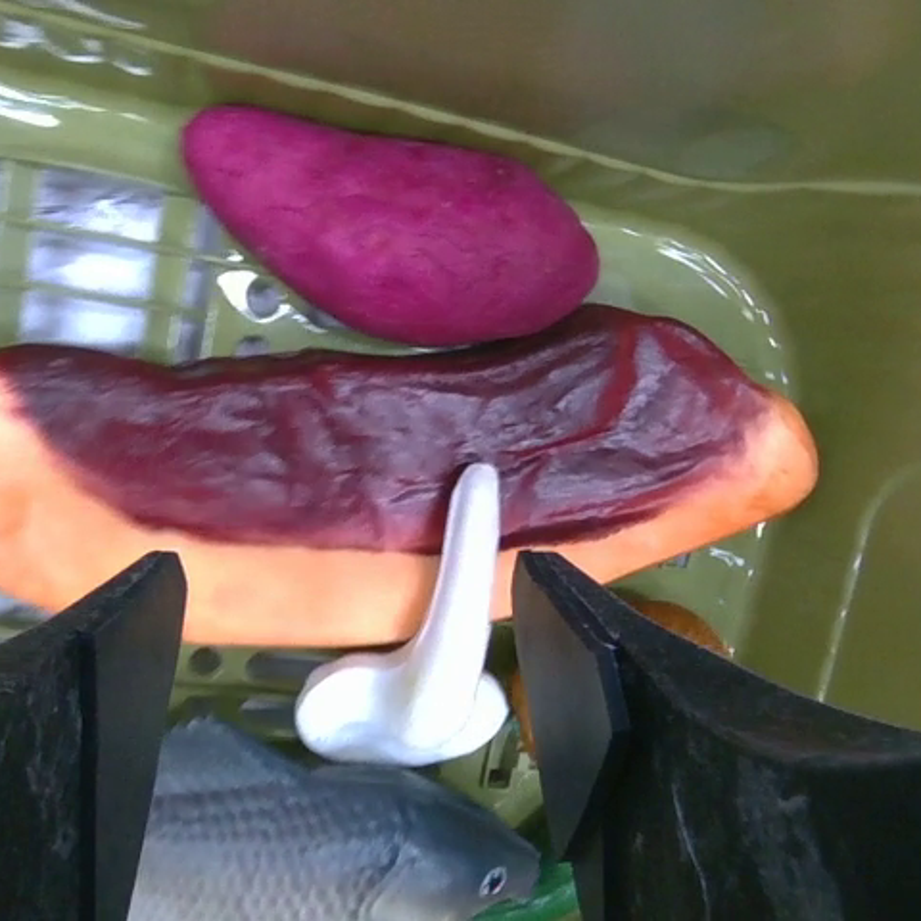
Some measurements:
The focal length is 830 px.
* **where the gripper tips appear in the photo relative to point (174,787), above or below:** above
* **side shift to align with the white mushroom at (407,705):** right by 1.2 centimeters
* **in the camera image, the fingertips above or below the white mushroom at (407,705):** above
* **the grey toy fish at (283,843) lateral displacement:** left by 2.2 centimeters
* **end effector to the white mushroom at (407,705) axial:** 1.2 centimeters
